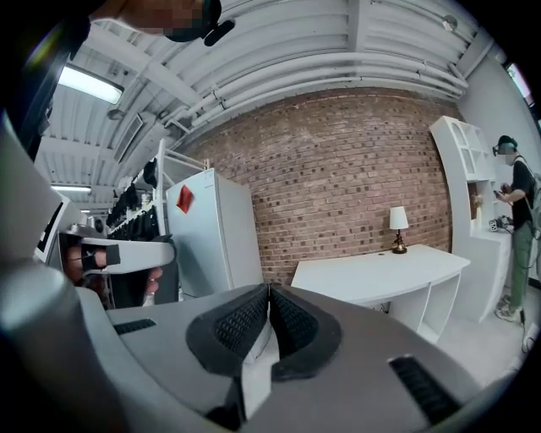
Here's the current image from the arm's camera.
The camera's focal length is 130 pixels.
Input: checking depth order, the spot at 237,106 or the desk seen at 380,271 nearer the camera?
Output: The desk seen at 380,271
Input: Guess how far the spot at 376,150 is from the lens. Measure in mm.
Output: 925 mm
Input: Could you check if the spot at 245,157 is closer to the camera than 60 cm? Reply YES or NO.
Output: NO
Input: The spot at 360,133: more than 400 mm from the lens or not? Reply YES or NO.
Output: YES
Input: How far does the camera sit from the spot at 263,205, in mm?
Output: 1241 mm
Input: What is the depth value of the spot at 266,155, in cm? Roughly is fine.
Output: 122 cm
